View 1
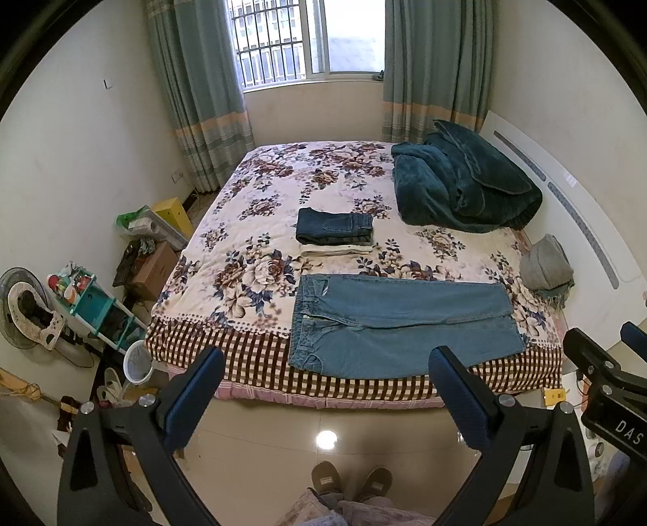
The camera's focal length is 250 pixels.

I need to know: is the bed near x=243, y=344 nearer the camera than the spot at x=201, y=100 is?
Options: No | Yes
Yes
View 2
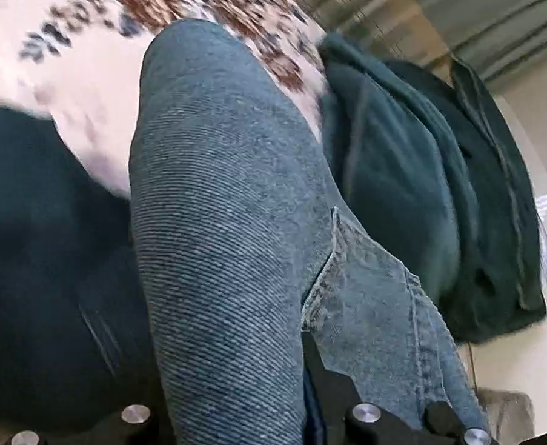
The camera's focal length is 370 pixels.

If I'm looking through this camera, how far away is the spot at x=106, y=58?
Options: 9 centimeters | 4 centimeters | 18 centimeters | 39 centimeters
39 centimeters
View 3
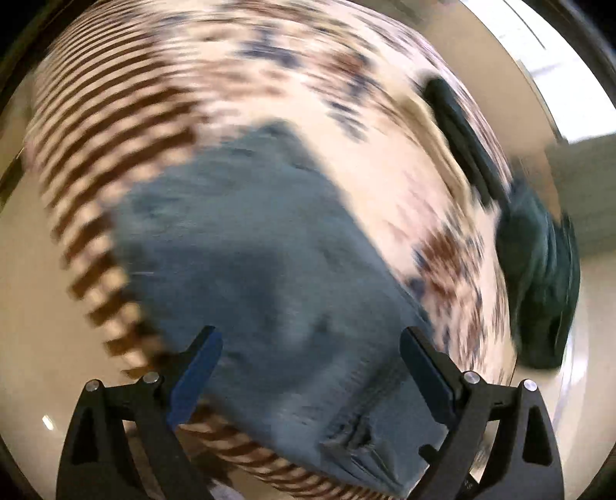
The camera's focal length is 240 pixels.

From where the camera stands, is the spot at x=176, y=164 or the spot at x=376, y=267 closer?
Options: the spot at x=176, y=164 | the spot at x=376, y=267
the spot at x=176, y=164
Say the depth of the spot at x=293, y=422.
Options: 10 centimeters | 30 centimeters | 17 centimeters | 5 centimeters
17 centimeters
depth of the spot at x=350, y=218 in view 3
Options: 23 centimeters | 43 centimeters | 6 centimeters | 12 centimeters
23 centimeters
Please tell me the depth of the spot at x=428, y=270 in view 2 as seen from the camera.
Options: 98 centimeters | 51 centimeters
51 centimeters
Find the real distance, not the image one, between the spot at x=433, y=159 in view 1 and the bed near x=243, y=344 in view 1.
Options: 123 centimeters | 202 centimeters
123 centimeters
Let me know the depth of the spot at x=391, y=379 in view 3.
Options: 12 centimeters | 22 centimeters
22 centimeters
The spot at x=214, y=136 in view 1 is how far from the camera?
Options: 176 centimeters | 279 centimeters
176 centimeters
